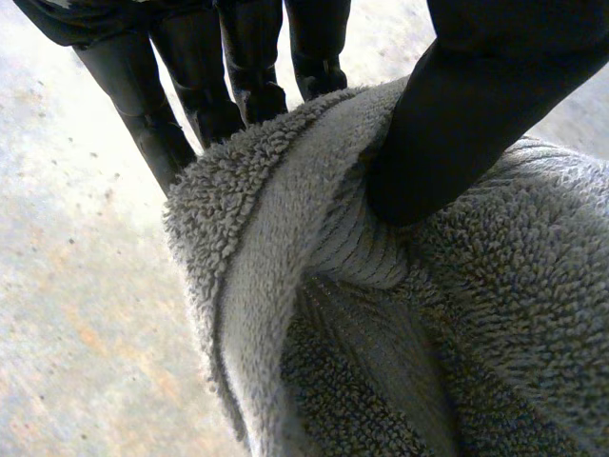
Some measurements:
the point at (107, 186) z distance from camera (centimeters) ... 69
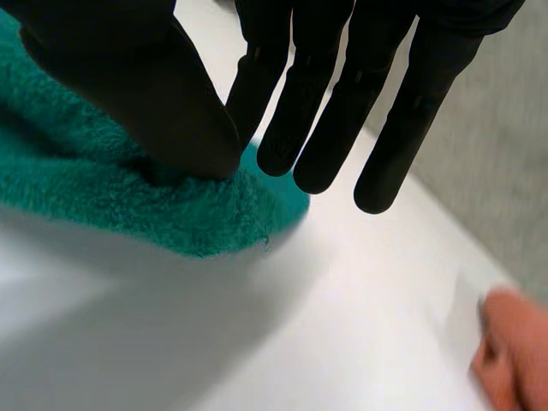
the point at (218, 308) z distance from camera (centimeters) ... 18
